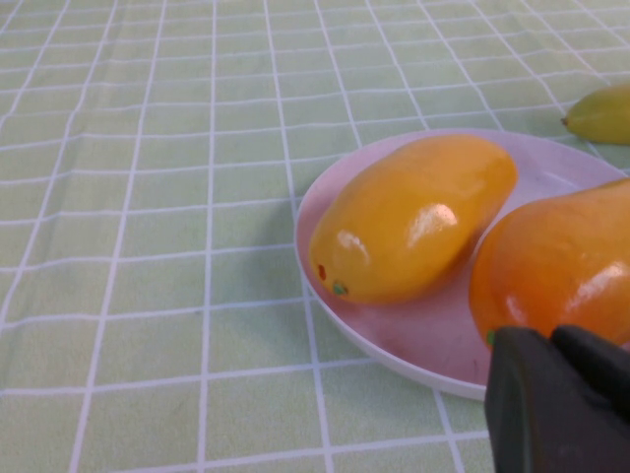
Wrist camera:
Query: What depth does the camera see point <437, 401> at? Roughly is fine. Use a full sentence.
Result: The camera depth at point <437, 401> is 245 millimetres.
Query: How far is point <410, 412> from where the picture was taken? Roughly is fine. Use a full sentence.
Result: The camera depth at point <410, 412> is 242 millimetres.
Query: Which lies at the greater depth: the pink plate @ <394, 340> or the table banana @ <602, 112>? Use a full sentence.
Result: Between the pink plate @ <394, 340> and the table banana @ <602, 112>, the object deeper in the scene is the table banana.
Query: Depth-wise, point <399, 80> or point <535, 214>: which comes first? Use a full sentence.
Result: Between point <399, 80> and point <535, 214>, the lens is nearest to point <535, 214>.
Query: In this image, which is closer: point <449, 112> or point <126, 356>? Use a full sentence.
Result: The nearer to the camera, of point <449, 112> and point <126, 356>, is point <126, 356>.
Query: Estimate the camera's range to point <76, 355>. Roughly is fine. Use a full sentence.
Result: Seen from the camera, point <76, 355> lies at a depth of 266 millimetres.
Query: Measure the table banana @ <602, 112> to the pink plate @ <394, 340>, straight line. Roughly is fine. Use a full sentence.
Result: The pink plate @ <394, 340> lies at a distance from the table banana @ <602, 112> of about 208 millimetres.
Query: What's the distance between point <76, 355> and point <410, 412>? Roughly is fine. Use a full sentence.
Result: The segment joining point <76, 355> and point <410, 412> has a length of 147 millimetres.
